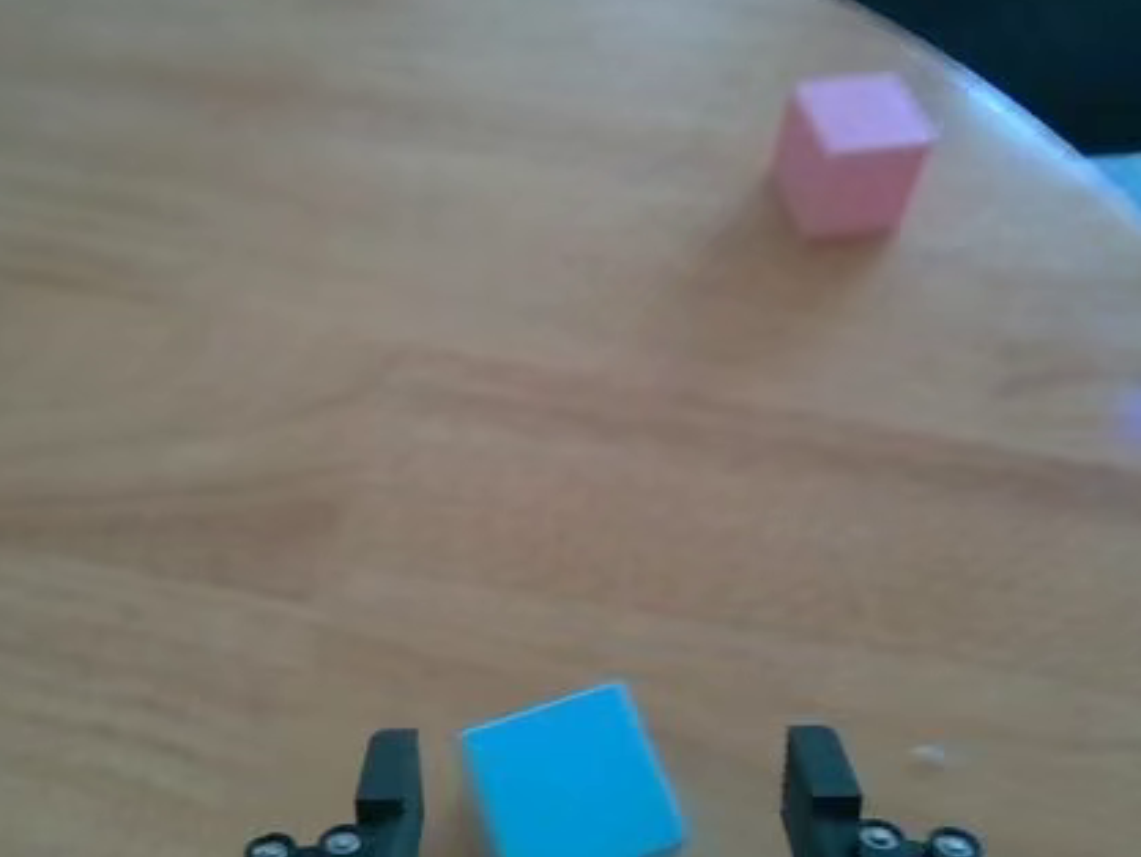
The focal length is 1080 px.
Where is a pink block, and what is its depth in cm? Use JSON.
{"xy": [855, 149], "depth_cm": 27.5}
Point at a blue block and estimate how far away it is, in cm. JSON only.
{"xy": [573, 803], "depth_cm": 17.5}
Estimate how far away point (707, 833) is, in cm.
20.4
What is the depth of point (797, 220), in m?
0.300
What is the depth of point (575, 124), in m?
0.324
